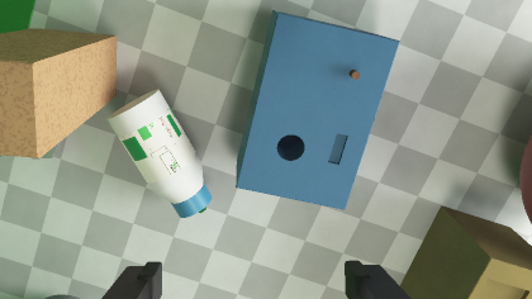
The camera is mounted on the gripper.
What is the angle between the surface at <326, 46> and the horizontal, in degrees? 0
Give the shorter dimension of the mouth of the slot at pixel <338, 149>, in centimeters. 0.8
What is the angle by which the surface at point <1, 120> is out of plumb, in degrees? 90
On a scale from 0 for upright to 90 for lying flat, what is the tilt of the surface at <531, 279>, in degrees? 89
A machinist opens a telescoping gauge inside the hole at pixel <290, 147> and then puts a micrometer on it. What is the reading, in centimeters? 1.9
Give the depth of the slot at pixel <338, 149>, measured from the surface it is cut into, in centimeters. 0.3
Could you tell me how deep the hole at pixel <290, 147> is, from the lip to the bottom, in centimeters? 2.5
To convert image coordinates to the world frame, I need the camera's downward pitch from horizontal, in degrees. 70
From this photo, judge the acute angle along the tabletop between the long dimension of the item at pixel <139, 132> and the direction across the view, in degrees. 63
